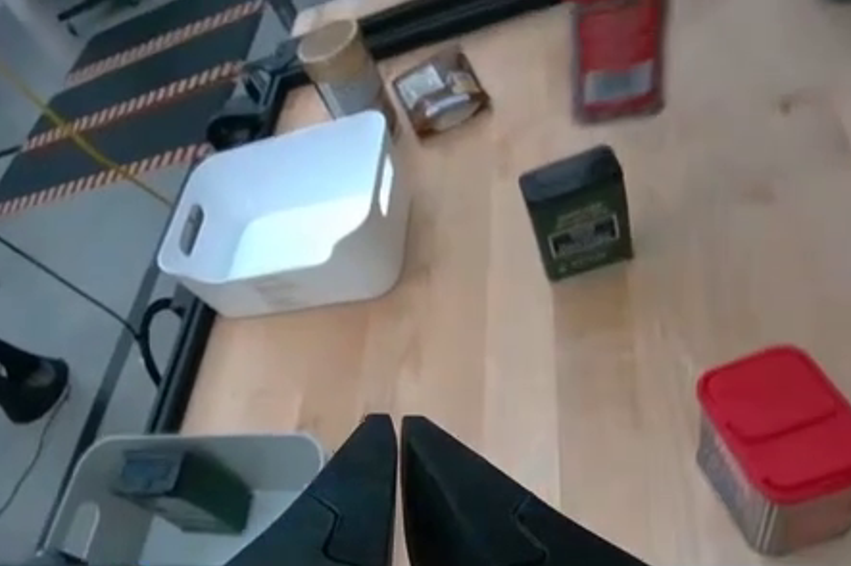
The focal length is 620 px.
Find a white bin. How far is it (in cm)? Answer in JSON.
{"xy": [285, 240], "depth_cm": 58.6}
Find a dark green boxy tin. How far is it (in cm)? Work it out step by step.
Pixel: (575, 196)
Endpoints: (532, 227), (624, 199)
Size in the image = √((624 - 532)² + (227 - 199)²) = 96 px
True size ≈ 5.7 cm
Distance from the camera = focal length · true size / size in the image = 620 · 5.7 / 96 = 36.8 cm
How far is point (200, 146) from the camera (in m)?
2.471
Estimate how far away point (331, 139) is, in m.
0.536
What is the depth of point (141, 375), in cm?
188.2
